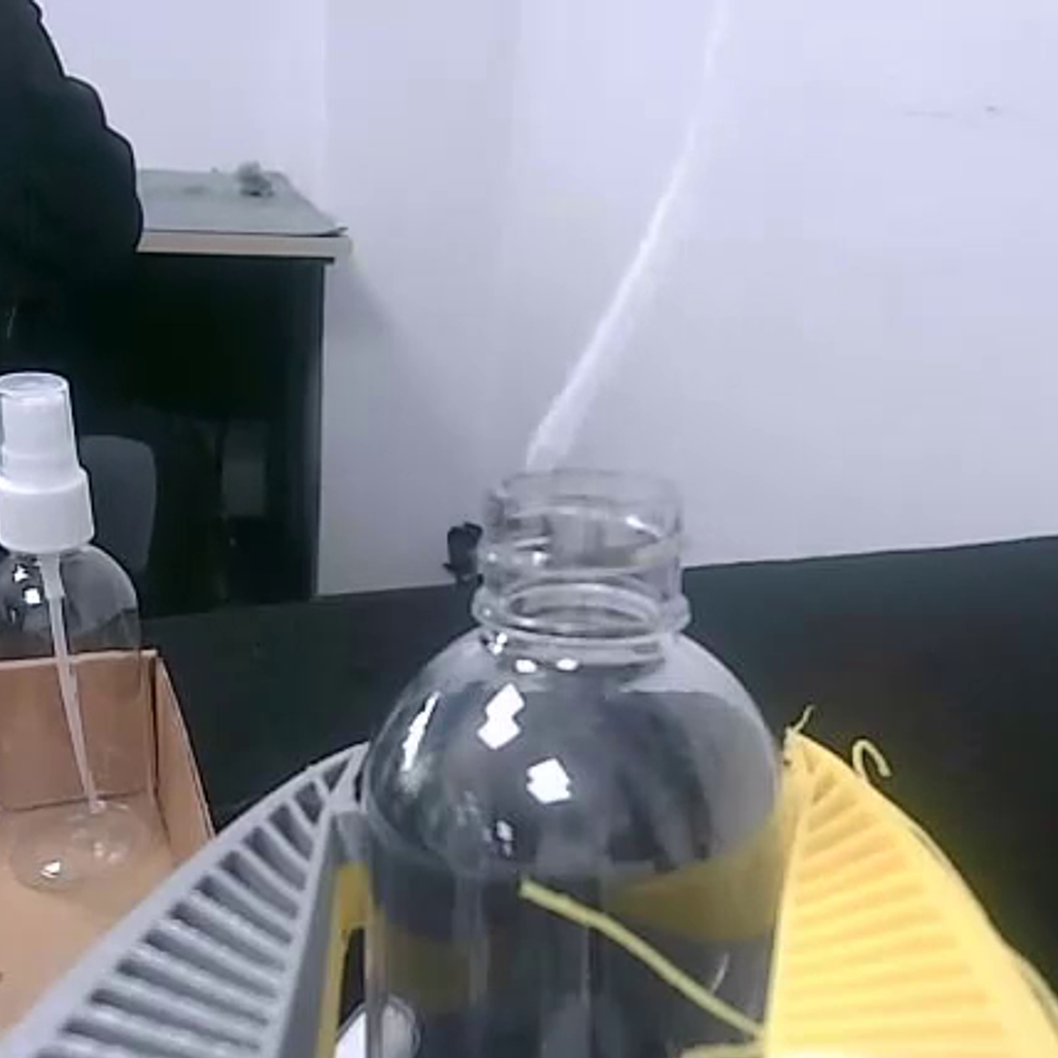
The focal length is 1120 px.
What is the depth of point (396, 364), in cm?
175.3
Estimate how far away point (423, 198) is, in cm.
167.7
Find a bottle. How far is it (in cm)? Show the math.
Position in the image: (574, 752)
Edges: (367, 829), (784, 829)
Apparent size = 784 - 367 = 417 px
Physical size ≈ 4.1 cm
Distance = focal length · physical size / apparent size = 1120 · 4.1 / 417 = 11.0 cm
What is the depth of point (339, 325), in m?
1.71
